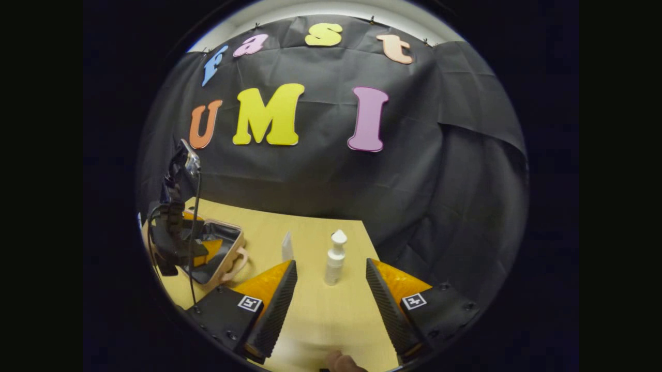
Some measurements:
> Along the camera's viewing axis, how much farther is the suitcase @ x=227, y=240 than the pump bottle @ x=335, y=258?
0.153 meters
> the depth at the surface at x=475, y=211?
0.568 meters
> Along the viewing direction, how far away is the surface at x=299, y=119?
0.641 meters
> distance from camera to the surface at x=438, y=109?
0.642 meters
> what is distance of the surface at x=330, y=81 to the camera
0.569 meters
